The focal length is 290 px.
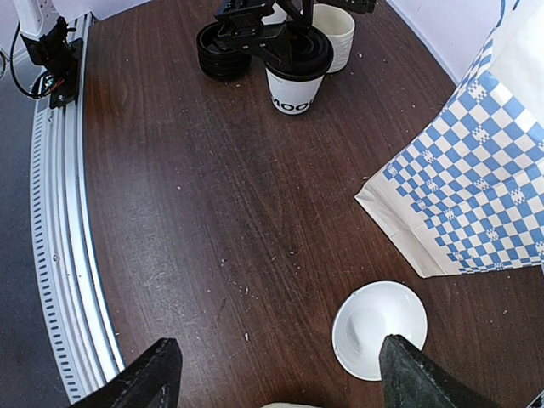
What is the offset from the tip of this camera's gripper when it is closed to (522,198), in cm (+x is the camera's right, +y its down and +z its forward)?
(18.0, -5.7, 6.7)

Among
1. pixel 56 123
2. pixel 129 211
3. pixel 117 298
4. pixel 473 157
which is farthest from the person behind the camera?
pixel 56 123

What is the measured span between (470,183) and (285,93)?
9.91 inches

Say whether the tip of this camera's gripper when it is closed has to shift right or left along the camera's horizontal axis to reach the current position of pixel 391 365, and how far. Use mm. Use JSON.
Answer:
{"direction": "right", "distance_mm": 38}

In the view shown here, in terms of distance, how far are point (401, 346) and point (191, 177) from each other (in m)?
0.37

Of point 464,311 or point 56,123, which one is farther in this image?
point 56,123

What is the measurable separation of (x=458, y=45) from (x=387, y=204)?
418 mm

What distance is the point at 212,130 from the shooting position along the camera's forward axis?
0.42 metres

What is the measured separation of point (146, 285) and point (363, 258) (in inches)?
11.67

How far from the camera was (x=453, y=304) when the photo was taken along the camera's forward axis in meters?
0.35

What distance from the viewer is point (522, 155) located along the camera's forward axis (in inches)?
5.57

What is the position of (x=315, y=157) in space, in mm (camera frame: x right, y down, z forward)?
(57, -64, 414)

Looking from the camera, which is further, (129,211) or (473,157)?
(129,211)

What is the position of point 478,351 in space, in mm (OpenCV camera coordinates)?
(316, 234, 331)

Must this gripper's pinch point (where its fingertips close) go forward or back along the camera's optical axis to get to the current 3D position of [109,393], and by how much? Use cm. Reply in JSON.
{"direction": "back", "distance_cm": 3.7}

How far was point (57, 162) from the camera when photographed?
15.81 inches

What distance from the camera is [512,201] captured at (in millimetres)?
169

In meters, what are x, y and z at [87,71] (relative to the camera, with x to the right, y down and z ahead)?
(-0.387, -0.266, 0.463)

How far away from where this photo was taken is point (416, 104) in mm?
452

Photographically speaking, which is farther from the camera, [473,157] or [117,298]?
[117,298]

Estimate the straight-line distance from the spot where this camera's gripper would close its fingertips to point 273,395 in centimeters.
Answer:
29.9

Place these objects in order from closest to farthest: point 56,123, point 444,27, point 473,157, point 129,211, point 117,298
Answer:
point 473,157
point 117,298
point 129,211
point 56,123
point 444,27

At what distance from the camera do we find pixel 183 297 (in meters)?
0.35

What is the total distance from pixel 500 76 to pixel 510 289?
41.5cm

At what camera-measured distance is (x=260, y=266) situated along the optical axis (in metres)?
0.37

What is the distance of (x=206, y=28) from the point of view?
40.0 cm

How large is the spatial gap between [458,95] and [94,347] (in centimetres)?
50.3
